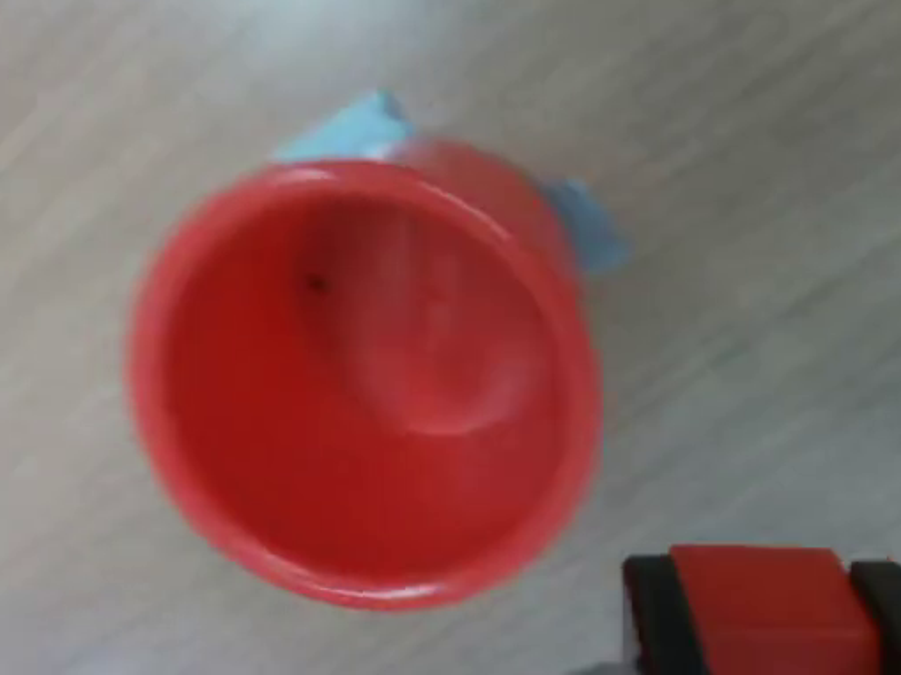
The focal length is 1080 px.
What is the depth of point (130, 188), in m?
0.29
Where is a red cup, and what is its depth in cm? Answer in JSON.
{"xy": [363, 369], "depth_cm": 28.7}
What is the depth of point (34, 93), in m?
0.28
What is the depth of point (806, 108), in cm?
26.2
